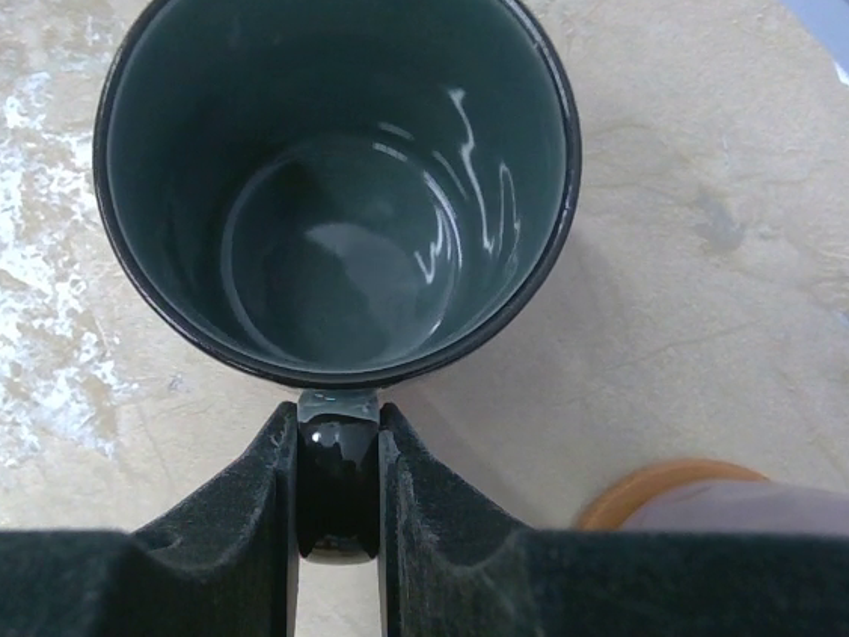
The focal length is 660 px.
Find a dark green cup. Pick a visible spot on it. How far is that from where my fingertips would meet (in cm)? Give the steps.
Where the fingertips would meet: pixel (338, 415), depth ~ 15.0 cm
Dark green cup: pixel (340, 142), depth ~ 17.5 cm
Ahead = object depth - fingertip depth = 17.5 - 15.0 = 2.5 cm
Right of the fingertips ~ 0.0 cm
Down from the fingertips ~ -7.0 cm
Total distance = sqrt(ahead**2 + right**2 + down**2) = sqrt(2.5**2 + 0.0**2 + (-7.0)**2) = 7.4 cm
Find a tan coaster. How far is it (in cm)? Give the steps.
Location: (668, 474)
Edge pixels: (579, 515), (734, 463)
Size in pixels = sqrt((734 - 579)**2 + (515 - 463)**2) = 163 px
Physical size ~ 5.2 cm
Depth = focal length * physical size / size in pixels = 660 * 5.2 / 163 = 21.1 cm
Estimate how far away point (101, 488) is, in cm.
21.1
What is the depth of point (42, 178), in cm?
21.6
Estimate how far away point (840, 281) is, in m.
0.215
